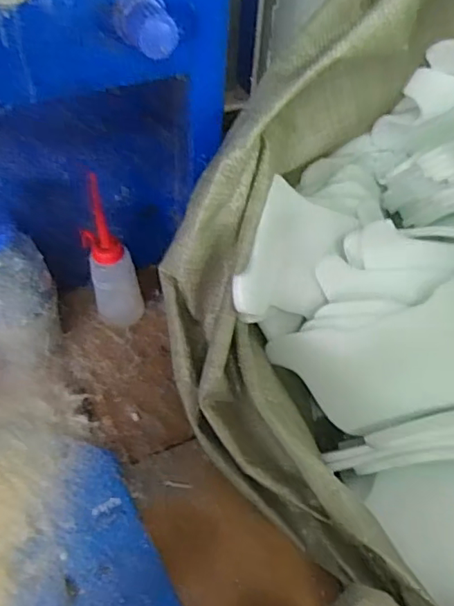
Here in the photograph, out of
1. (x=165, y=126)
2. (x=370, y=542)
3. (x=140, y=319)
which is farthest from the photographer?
(x=140, y=319)

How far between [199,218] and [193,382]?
14.5cm

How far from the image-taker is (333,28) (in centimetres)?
46.2

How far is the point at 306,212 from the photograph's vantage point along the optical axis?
0.567 meters

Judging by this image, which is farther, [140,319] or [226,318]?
[140,319]

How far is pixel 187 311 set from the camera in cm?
50.3

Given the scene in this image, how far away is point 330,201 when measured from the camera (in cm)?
61.1

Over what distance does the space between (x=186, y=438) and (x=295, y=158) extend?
0.994ft

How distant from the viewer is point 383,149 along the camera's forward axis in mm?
679

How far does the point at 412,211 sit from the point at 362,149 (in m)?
0.112

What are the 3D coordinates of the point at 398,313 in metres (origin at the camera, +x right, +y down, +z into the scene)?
(0.166, 0.010, 0.539)

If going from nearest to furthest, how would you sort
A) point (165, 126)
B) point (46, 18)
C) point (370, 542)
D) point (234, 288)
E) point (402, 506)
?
1. point (46, 18)
2. point (370, 542)
3. point (234, 288)
4. point (402, 506)
5. point (165, 126)

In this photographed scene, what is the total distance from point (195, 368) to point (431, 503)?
0.805ft

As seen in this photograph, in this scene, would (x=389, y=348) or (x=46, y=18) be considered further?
(x=389, y=348)

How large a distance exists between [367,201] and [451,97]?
13.8 centimetres

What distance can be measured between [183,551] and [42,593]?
0.121 meters

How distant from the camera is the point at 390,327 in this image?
54.4cm

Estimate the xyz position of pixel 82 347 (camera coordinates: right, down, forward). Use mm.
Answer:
(-163, 50, 608)

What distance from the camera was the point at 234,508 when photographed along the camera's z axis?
490 millimetres

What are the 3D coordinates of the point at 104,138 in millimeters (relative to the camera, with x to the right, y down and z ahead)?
(-121, -163, 545)

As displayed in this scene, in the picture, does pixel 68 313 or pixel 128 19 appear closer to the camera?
pixel 128 19

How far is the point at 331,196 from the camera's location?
0.612 m

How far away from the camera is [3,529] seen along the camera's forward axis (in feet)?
1.528
